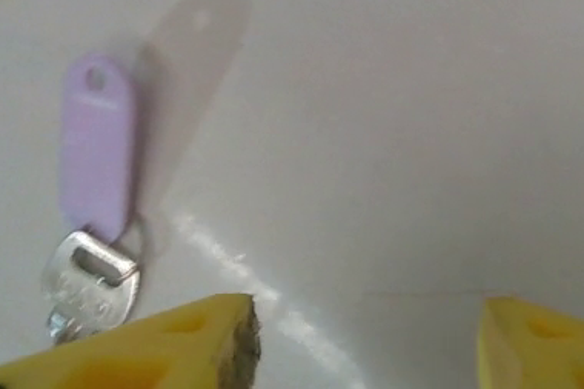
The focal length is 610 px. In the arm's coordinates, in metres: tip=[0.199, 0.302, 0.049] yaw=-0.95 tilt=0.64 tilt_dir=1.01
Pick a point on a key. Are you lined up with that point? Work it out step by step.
Key: at (97, 179)
Spot straight below the gripper: (415, 285)
Error right in the picture ≈ -0.083 m
Error up in the picture ≈ 0.021 m
Picture right, in the arm's axes = (cos(yaw), sin(yaw)) = (cos(-0.95), sin(-0.95)) = (0.582, -0.813)
Picture up, in the arm's axes = (-sin(yaw), cos(yaw)) = (0.813, 0.582)
Move = error right × picture right + error up × picture up = -0.083 × (0.582, -0.813) + 0.021 × (0.813, 0.582) = (-0.031, 0.080) m
Target = tip + move = (0.199, 0.302) + (-0.031, 0.080) = (0.168, 0.382) m
Length of the move = √((-0.031)² + 0.080²) = 0.086 m
Lined up (within 0.02 m)? 0.086 ≥ 0.02, so no
